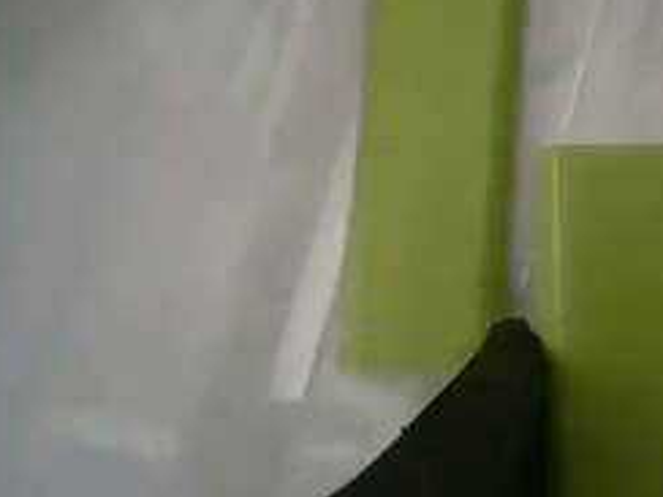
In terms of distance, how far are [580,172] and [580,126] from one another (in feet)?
0.192

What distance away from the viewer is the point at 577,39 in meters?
0.147

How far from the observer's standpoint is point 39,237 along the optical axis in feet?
0.536

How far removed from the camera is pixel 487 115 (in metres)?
0.145

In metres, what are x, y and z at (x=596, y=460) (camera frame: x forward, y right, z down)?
(0.086, 0.027, 0.022)

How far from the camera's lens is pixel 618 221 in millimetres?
89

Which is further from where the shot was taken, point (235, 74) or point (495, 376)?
point (235, 74)

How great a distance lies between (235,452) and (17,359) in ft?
0.130

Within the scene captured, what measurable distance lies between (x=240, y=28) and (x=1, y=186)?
49 millimetres

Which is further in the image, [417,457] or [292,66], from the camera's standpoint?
[292,66]

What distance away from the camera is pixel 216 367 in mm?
154

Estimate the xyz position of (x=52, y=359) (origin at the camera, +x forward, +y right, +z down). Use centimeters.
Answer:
(16.0, -4.4, 1.8)

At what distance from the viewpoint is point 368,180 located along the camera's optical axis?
0.492ft

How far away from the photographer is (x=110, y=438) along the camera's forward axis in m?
0.157

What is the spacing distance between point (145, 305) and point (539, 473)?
0.091 m

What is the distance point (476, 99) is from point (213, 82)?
0.046 meters

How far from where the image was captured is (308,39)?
0.158 metres

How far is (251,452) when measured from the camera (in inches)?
5.95

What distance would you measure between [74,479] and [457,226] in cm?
7.5

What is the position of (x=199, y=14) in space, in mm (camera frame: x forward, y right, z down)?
(162, -22, -41)
